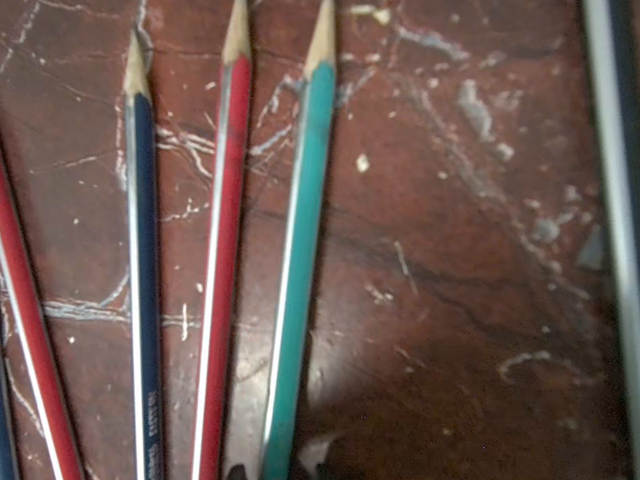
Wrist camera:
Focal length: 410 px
Pixel 618,463 from the green pencil located at 304,247, distance (inches)? Round it. Write numbers in words.
three inches

Pixel 192,323 further away than pixel 550,327? True or false?
true

Need depth of pixel 1,451 from the camera. [inches] Round it. Write numbers in words.
five inches

Depth of the green pencil located at 304,247 from the viewer (inches)? Round it. Write numbers in words.
four inches

Do you think pixel 207,195 or pixel 618,463 is closer to the camera?
pixel 618,463

Which of these two is further from the camera: pixel 326,10, pixel 104,201?
pixel 104,201

